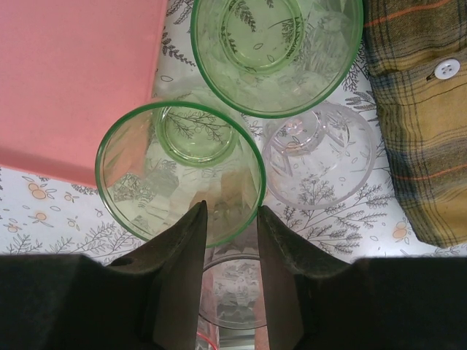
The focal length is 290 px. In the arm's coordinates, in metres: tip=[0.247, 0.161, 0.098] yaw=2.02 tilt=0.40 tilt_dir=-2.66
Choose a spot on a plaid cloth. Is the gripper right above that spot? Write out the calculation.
Plaid cloth: pixel (411, 36)
Going straight down, the gripper lands at: (234, 150)
Offset right in the picture ≈ 0.103 m
Offset up in the picture ≈ 0.082 m
Picture right, in the arm's axes = (cos(yaw), sin(yaw)) = (cos(2.02), sin(2.02)) = (-0.434, 0.901)
Picture up, in the arm's axes = (-sin(yaw), cos(yaw)) = (-0.901, -0.434)
Move = offset right · picture right + offset up · picture up = 0.103 · (-0.434, 0.901) + 0.082 · (-0.901, -0.434) = (-0.119, 0.057) m
Goal = tip + move = (0.247, 0.161) + (-0.119, 0.057) = (0.128, 0.218) m
Distance to move = √((-0.119)² + 0.057²) = 0.132 m
Lined up (within 0.02 m)? 0.132 ≥ 0.02, so no
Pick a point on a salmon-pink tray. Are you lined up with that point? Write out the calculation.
Salmon-pink tray: pixel (78, 60)
Going straight down, the gripper lands at: (234, 150)
Offset right in the picture ≈ -0.107 m
Offset up in the picture ≈ 0.067 m
Picture right, in the arm's axes = (cos(yaw), sin(yaw)) = (cos(2.02), sin(2.02)) = (-0.434, 0.901)
Picture up, in the arm's axes = (-sin(yaw), cos(yaw)) = (-0.901, -0.434)
Move = offset right · picture right + offset up · picture up = -0.107 · (-0.434, 0.901) + 0.067 · (-0.901, -0.434) = (-0.014, -0.125) m
Goal = tip + move = (0.247, 0.161) + (-0.014, -0.125) = (0.233, 0.036) m
Distance to move = √((-0.014)² + (-0.125)²) = 0.126 m
Lined up (within 0.02 m)? 0.126 ≥ 0.02, so no
